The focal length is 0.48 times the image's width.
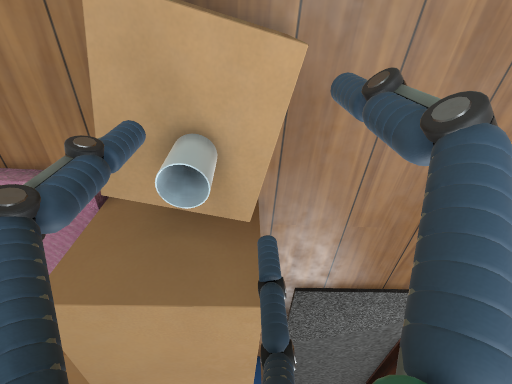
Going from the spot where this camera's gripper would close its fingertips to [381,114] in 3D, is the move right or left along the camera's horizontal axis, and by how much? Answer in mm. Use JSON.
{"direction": "right", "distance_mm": 49}

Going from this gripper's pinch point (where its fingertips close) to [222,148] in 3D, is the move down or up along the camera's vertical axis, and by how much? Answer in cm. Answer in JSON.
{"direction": "up", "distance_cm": 5.3}

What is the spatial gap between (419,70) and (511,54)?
0.19 metres

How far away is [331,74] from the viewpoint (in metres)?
0.56

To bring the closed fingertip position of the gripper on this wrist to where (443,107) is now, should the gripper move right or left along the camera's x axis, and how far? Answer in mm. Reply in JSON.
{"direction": "right", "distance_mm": 55}

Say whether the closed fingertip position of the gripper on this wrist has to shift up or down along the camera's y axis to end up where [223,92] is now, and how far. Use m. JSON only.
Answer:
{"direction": "up", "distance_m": 0.125}

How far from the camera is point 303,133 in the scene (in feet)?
2.08

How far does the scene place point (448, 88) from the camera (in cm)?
58.2

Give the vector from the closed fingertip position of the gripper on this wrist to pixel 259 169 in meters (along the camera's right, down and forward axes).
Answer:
(0.011, -0.021, 0.273)

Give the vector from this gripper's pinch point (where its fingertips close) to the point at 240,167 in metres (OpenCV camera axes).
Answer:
(-0.021, -0.024, 0.269)

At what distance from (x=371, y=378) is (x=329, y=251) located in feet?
3.71

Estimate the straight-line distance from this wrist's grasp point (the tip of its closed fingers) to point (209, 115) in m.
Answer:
0.25

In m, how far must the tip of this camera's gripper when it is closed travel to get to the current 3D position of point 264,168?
0.27

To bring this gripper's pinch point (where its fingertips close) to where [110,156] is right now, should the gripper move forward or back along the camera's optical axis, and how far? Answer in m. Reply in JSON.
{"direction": "back", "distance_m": 0.047}

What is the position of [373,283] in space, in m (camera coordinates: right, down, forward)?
(0.462, 0.360, 0.998)

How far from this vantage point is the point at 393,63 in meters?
0.55

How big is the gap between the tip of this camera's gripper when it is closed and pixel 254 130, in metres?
0.24

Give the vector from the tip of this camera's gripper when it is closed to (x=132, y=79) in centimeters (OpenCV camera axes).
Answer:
(-16.6, -13.8, 18.6)

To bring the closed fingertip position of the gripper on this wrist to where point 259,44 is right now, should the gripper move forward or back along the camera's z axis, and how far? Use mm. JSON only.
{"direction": "forward", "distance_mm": 166}

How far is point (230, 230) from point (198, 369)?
343mm
